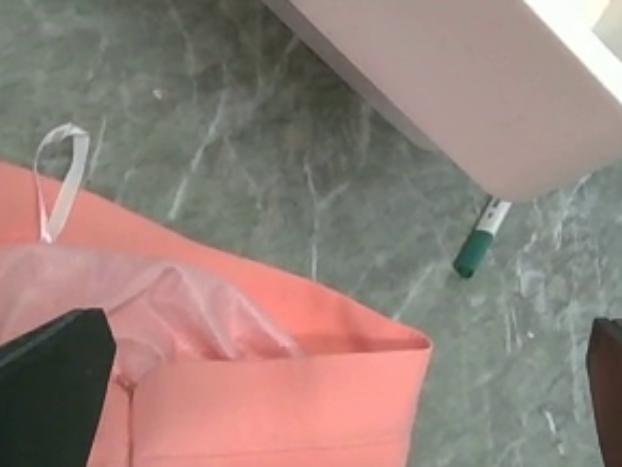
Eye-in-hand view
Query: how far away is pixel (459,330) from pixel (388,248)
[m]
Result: 0.063 m
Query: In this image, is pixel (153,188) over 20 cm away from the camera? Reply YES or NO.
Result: YES
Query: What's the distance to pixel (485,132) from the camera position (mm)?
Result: 295 mm
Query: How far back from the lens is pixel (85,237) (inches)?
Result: 14.8 in
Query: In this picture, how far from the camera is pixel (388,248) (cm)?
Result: 47.2 cm
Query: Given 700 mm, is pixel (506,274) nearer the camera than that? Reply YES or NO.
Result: YES
